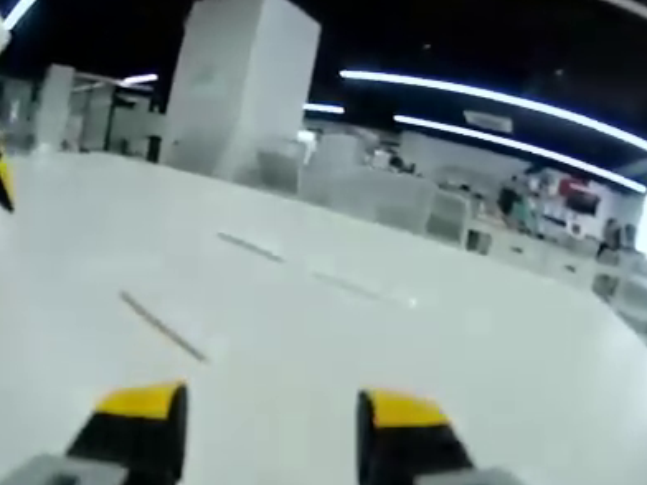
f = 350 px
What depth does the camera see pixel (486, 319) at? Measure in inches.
15.9
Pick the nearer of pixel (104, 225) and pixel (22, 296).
pixel (22, 296)
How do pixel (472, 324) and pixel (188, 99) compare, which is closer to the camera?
pixel (472, 324)
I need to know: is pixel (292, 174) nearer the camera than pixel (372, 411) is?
No.
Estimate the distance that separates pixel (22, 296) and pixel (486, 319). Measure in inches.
19.2
